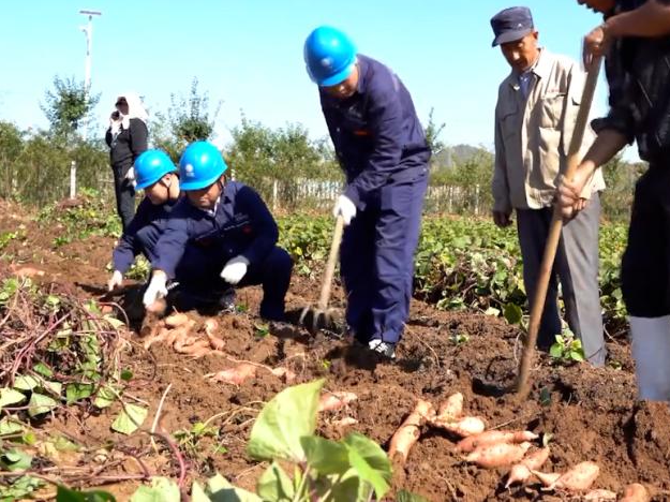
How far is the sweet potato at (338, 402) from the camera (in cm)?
306.4
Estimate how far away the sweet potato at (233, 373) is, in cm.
360.5
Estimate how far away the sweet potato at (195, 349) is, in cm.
405.9
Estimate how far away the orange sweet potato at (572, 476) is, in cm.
232.8
